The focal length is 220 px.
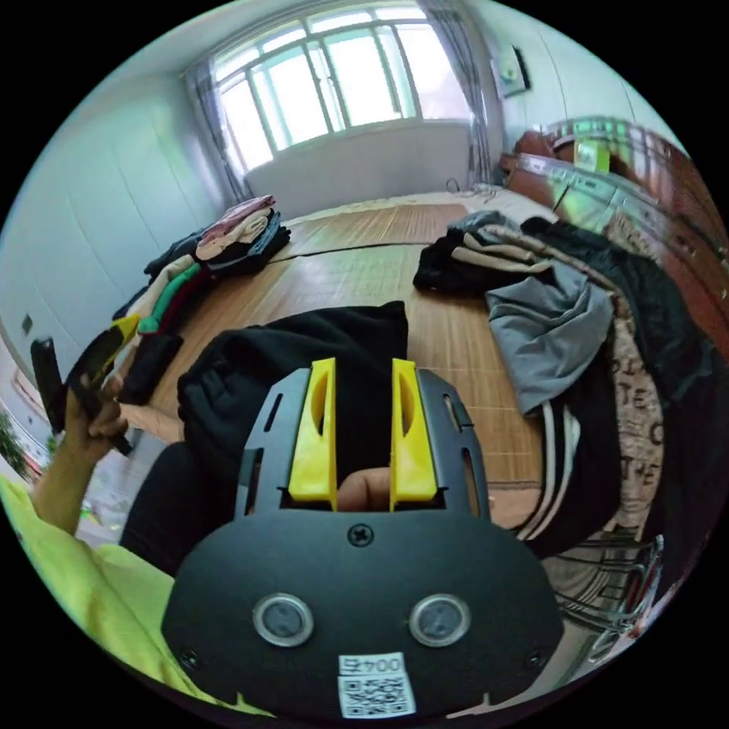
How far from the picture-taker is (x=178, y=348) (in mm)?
695

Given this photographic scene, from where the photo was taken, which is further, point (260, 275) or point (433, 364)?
point (260, 275)

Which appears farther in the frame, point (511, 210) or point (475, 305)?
point (511, 210)

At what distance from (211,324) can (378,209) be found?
120.7 cm

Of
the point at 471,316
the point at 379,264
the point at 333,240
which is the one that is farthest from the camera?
the point at 333,240

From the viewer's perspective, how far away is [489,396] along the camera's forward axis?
0.326 m

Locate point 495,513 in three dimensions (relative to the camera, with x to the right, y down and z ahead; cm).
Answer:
(19.0, 21.4, 23.5)

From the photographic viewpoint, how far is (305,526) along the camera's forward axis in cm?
4.5

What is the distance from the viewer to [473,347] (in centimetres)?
39.9

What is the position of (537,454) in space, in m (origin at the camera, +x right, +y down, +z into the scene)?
(0.259, 0.132, 0.245)

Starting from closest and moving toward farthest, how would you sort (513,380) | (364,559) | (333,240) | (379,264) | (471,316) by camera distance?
(364,559)
(513,380)
(471,316)
(379,264)
(333,240)

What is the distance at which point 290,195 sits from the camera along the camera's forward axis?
1.930 metres

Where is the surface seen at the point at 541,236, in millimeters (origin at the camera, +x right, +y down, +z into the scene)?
(597, -441, 517)

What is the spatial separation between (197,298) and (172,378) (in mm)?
558

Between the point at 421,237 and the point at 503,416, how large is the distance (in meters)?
0.766

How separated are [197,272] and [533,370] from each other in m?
1.371

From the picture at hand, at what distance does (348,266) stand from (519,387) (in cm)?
65.0

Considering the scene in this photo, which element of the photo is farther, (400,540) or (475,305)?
(475,305)

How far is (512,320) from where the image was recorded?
1.193ft

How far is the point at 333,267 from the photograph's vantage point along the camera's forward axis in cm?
74.5

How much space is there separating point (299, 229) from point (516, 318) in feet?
4.713

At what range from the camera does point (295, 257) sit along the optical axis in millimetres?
925

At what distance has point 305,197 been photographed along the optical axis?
1.920 m
